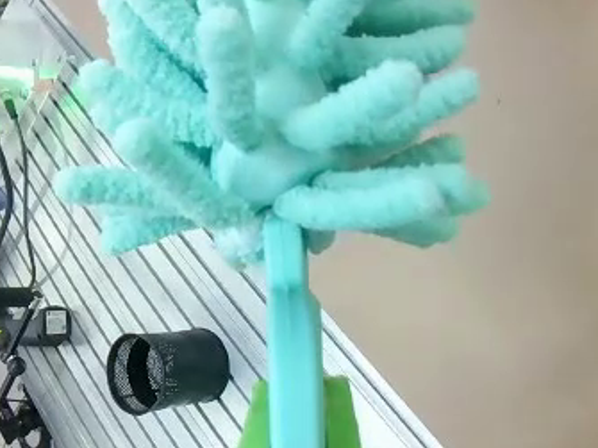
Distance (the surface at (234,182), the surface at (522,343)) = 28cm
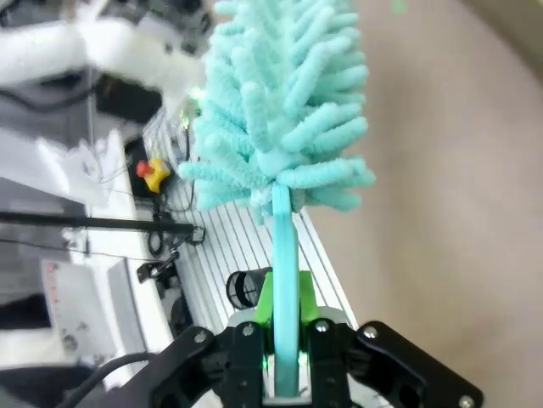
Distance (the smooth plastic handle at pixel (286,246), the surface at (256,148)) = 4cm
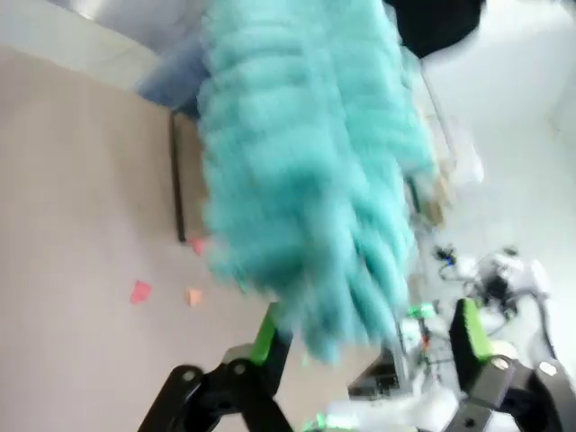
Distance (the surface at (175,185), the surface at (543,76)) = 293cm
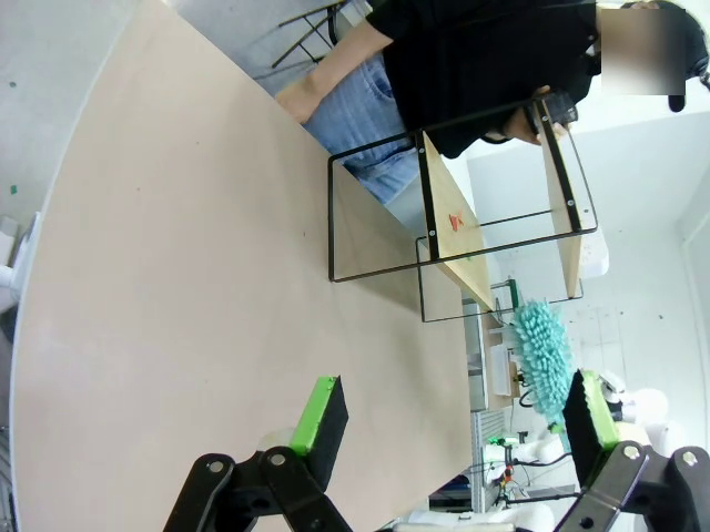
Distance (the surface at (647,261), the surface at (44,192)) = 384cm
